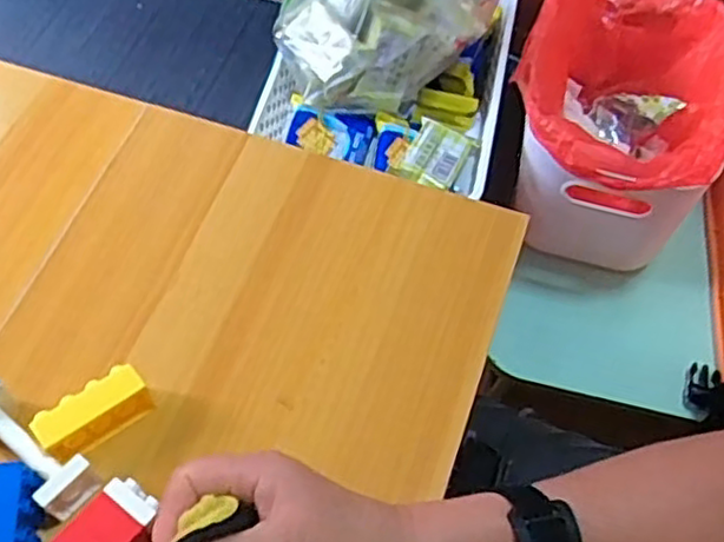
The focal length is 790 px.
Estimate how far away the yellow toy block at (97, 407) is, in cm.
45.1
